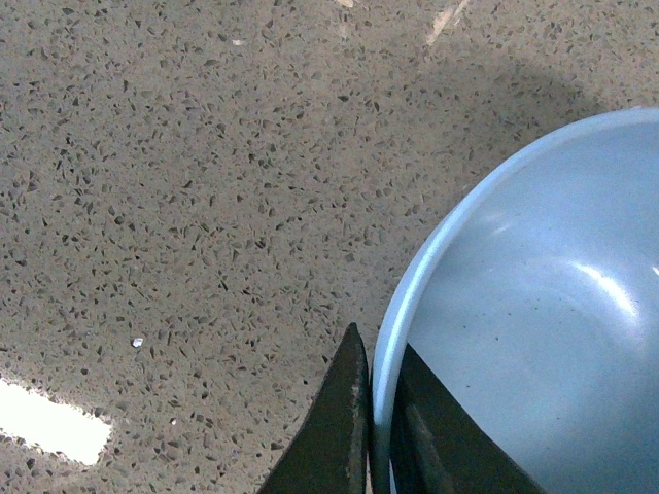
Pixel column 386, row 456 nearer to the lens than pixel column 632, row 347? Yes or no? Yes
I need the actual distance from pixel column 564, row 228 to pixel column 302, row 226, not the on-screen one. ~3.1 inches
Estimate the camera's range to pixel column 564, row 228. ~4.8 inches
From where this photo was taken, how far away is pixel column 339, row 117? ~5.5 inches
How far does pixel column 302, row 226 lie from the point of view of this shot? ~5.3 inches
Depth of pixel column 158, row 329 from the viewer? ~5.0 inches
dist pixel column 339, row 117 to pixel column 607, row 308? ~4.2 inches
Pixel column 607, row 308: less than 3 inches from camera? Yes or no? No
